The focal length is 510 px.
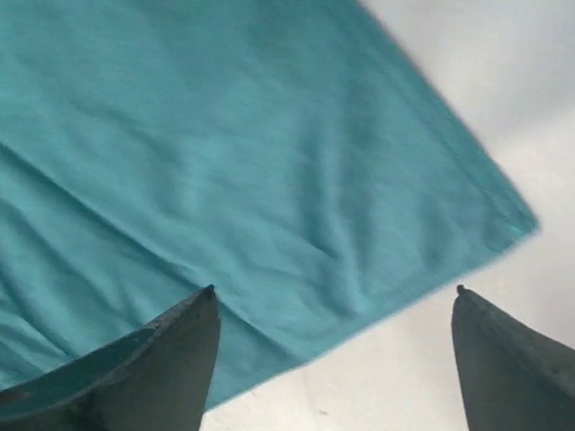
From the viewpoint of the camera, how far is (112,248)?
0.23m

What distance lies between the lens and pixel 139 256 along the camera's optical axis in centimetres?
22.8

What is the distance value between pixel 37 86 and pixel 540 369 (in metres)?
0.18

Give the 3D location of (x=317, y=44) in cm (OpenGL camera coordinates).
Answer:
(0.9, 5.1, -15.5)

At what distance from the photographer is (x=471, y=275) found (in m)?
0.19

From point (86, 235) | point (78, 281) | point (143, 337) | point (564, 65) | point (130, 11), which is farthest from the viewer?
point (78, 281)

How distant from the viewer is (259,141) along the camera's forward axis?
0.18 metres

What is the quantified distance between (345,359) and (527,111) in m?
0.14

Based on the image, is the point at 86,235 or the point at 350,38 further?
the point at 86,235

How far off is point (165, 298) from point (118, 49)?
11.4 cm

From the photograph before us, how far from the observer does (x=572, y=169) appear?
158mm

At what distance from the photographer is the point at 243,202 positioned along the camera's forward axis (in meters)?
0.20

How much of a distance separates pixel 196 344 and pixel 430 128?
3.84 inches

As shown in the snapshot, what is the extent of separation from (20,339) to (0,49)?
16.9cm

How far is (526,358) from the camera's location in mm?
88

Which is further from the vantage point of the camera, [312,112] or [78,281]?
[78,281]

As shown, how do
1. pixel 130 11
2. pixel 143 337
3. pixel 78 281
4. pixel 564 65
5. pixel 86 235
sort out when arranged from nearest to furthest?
1. pixel 143 337
2. pixel 564 65
3. pixel 130 11
4. pixel 86 235
5. pixel 78 281

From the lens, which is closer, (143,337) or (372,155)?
(143,337)

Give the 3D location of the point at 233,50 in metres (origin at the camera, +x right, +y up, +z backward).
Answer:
(-0.016, 0.051, -0.163)

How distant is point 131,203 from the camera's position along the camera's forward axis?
0.21 meters

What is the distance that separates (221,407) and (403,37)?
22.4 cm

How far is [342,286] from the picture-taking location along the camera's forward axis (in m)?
0.21

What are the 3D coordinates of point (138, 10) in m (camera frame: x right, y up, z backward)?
(-0.045, 0.062, -0.163)
